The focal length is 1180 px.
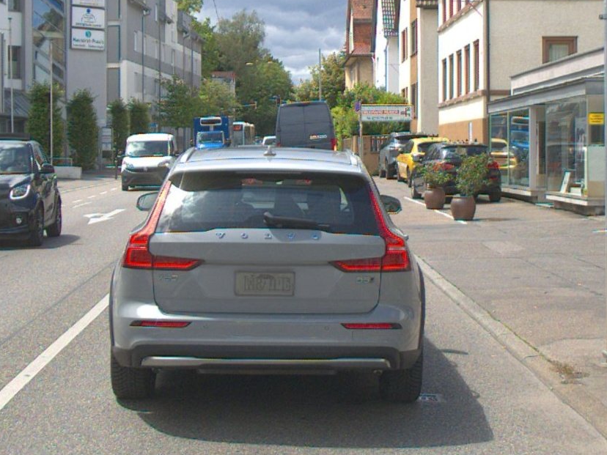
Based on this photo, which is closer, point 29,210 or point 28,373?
point 28,373

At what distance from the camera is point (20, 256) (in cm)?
1603

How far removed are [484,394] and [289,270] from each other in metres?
1.87

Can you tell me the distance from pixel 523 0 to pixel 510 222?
54.7 ft

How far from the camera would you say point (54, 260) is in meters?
15.6

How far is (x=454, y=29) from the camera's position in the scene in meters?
43.1

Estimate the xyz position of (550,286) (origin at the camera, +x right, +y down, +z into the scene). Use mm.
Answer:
(2610, 591, 12534)

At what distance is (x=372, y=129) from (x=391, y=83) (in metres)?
14.9

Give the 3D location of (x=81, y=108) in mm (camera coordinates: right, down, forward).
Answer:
(-10935, -5572, 57933)

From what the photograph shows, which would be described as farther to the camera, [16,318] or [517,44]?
[517,44]

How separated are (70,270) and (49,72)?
156 feet

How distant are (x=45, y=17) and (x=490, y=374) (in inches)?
2354

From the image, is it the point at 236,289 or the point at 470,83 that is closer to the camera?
the point at 236,289

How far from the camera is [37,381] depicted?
7732 mm

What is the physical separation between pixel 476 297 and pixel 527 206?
14631 millimetres

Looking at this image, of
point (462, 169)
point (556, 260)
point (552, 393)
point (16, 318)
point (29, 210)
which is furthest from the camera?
point (462, 169)

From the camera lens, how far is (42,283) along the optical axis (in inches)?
509

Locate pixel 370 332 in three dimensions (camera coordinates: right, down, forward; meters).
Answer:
(0.35, 0.52, 6.28)

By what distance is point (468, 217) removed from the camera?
899 inches

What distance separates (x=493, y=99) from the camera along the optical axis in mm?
37052

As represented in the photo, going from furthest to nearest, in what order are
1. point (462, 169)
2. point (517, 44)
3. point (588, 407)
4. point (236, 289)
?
point (517, 44) → point (462, 169) → point (588, 407) → point (236, 289)

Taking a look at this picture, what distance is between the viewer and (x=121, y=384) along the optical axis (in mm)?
6661

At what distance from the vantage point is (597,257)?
15.4 metres
